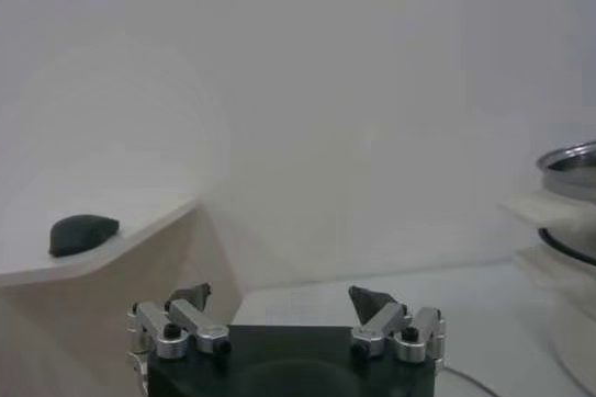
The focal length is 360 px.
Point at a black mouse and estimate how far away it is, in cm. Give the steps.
Pixel: (81, 231)
Opposite edges: (51, 239), (119, 225)
Span in the image = sqrt((119 - 51)^2 + (239 - 225)^2) = 69 px
Real span: about 8.8 cm
Distance from the camera = focal length * real span / span in the image = 360 * 8.8 / 69 = 45.9 cm
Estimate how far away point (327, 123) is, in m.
0.630
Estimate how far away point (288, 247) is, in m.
0.698
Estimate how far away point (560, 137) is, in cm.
57.3
